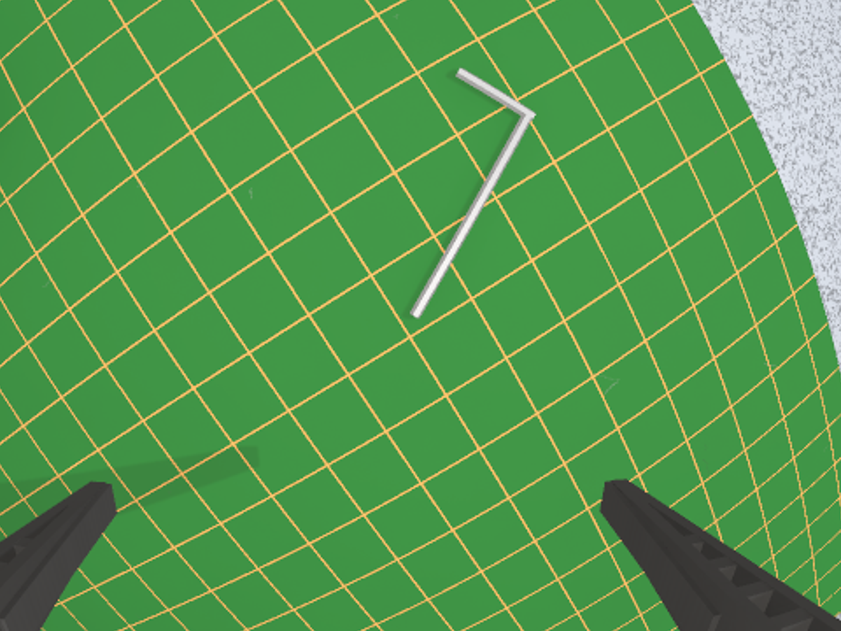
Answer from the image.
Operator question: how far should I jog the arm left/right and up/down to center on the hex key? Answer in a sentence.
The planar move that aligns the end effector with the hex key is 35 millimetres right and 56 millimetres up.
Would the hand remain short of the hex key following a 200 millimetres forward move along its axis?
No
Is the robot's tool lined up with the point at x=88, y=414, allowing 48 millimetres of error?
No
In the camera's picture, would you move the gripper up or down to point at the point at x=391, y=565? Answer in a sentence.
In the camera picture, the vertical way to aim at the point at x=391, y=565 is down.
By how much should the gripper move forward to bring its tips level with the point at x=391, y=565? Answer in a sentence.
The point at x=391, y=565 lies ahead of the gripper tips, along the gripper axis, by 68 millimetres.
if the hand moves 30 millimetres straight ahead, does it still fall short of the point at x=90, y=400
Yes
